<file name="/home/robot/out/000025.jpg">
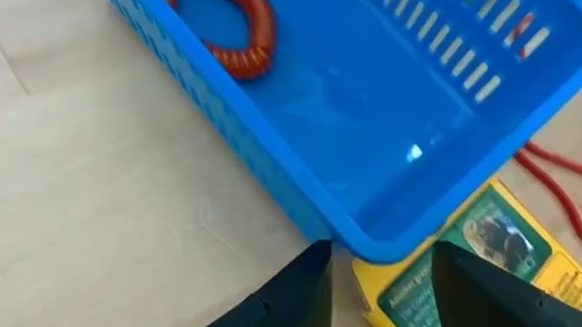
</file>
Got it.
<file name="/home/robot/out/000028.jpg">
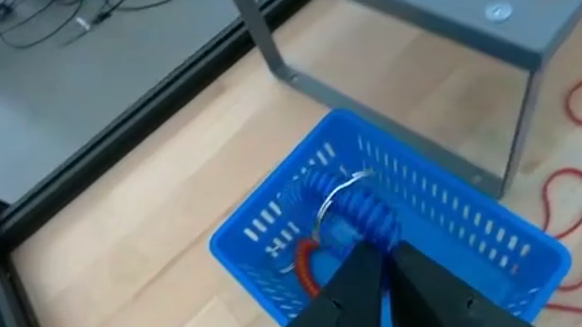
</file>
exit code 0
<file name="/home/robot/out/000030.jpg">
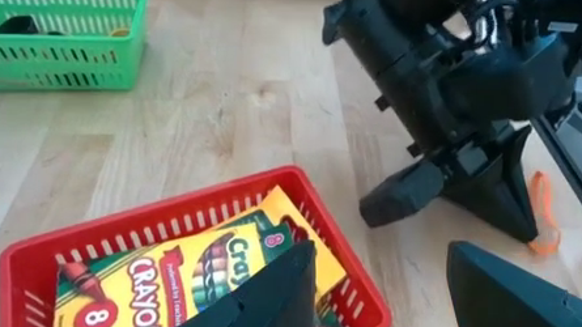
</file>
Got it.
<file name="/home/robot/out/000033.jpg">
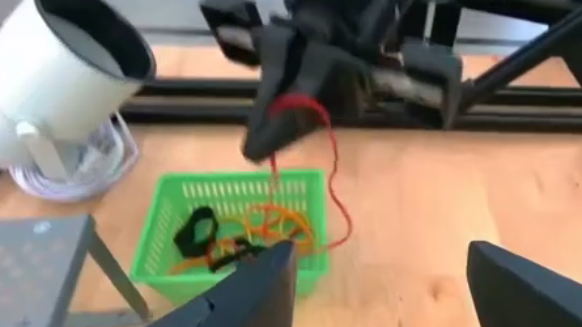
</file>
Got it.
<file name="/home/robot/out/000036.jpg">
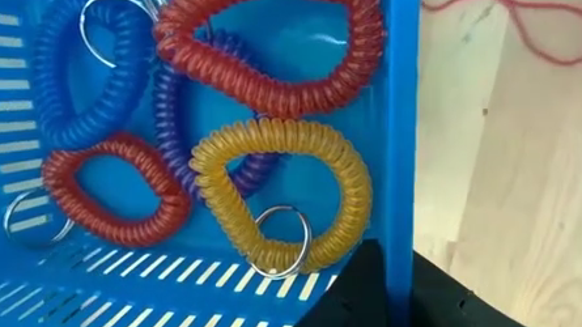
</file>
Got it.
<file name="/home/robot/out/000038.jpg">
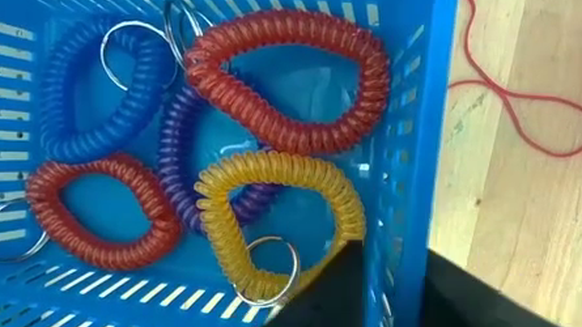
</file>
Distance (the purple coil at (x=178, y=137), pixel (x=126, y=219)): 0.055 metres.
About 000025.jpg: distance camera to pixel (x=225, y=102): 0.092 metres.
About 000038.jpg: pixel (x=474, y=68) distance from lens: 0.248 metres.
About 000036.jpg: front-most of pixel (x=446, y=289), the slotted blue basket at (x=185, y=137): Pixel (x=446, y=289).
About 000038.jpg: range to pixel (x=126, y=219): 0.226 metres.
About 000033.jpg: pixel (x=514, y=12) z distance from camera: 0.655 metres.
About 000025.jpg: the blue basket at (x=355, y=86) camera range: 0.164 metres.
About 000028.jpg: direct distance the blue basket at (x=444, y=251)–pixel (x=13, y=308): 0.301 metres.
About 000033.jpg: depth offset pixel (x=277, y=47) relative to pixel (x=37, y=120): -0.117 metres.
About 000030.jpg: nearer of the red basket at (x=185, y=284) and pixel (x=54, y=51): The red basket at (x=185, y=284).
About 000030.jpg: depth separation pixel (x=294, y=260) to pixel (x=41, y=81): 0.286 metres.
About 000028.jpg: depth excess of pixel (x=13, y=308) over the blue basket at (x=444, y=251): 0.076 metres.
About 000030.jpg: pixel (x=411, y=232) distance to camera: 0.292 metres.
